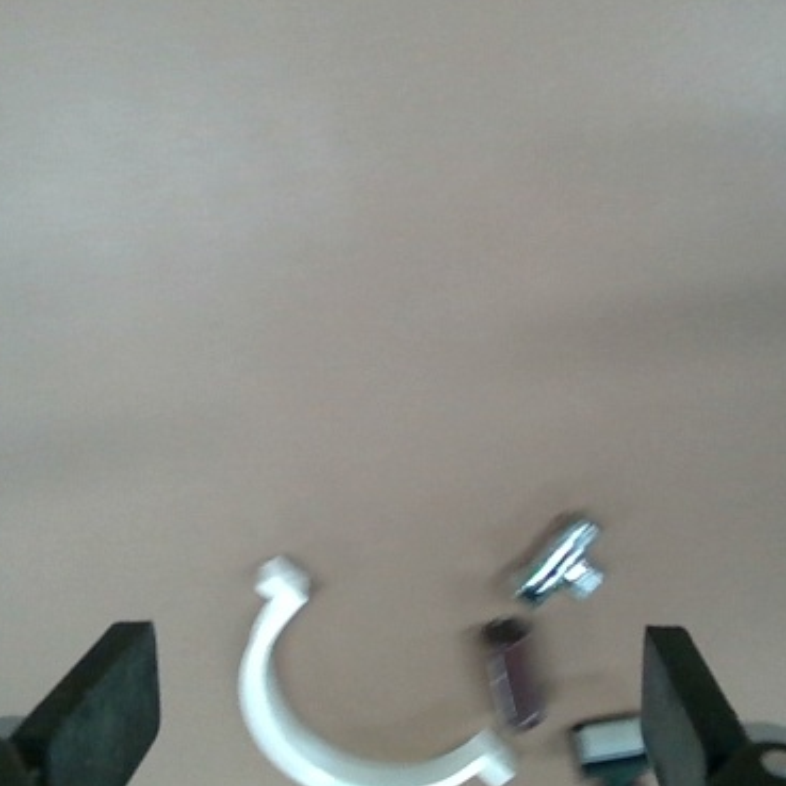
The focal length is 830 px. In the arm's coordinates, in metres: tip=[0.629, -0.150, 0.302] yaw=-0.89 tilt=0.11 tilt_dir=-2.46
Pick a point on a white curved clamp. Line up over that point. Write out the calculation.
White curved clamp: pixel (301, 759)
Where the gripper would land: (433, 362)
Offset right in the picture ≈ -0.087 m
Offset up in the picture ≈ -0.247 m
Picture right, in the arm's axes = (cos(yaw), sin(yaw)) = (cos(-0.89), sin(-0.89)) = (0.629, -0.777)
Picture up, in the arm's axes = (-sin(yaw), cos(yaw)) = (0.777, 0.629)
Move = offset right × picture right + offset up × picture up = -0.087 × (0.629, -0.777) + (-0.247) × (0.777, 0.629) = (-0.247, -0.088) m
New position = tip + move = (0.629, -0.150) + (-0.247, -0.088) = (0.382, -0.238) m
Length of the move = √((-0.247)² + (-0.088)²) = 0.262 m
Already lined up (within 0.02 m)? 0.262 ≥ 0.02, so no
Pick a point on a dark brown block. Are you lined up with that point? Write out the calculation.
Dark brown block: pixel (508, 672)
Where the gripper would land: (433, 362)
Offset right in the picture ≈ 0.040 m
Offset up in the picture ≈ -0.184 m
Picture right, in the arm's axes = (cos(yaw), sin(yaw)) = (cos(-0.89), sin(-0.89)) = (0.629, -0.777)
Picture up, in the arm's axes = (-sin(yaw), cos(yaw)) = (0.777, 0.629)
Move = offset right × picture right + offset up × picture up = 0.040 × (0.629, -0.777) + (-0.184) × (0.777, 0.629) = (-0.118, -0.147) m
New position = tip + move = (0.629, -0.150) + (-0.118, -0.147) = (0.511, -0.297) m
Length of the move = √((-0.118)² + (-0.147)²) = 0.189 m
Lined up (within 0.02 m)? 0.189 ≥ 0.02, so no
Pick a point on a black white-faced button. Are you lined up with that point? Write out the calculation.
Black white-faced button: pixel (610, 746)
Where the gripper would land: (433, 362)
Offset right in the picture ≈ 0.103 m
Offset up in the picture ≈ -0.239 m
Picture right, in the arm's axes = (cos(yaw), sin(yaw)) = (cos(-0.89), sin(-0.89)) = (0.629, -0.777)
Picture up, in the arm's axes = (-sin(yaw), cos(yaw)) = (0.777, 0.629)
Move = offset right × picture right + offset up × picture up = 0.103 × (0.629, -0.777) + (-0.239) × (0.777, 0.629) = (-0.121, -0.230) m
New position = tip + move = (0.629, -0.150) + (-0.121, -0.230) = (0.508, -0.380) m
Length of the move = √((-0.121)² + (-0.230)²) = 0.260 m
Lined up (within 0.02 m)? 0.260 ≥ 0.02, so no
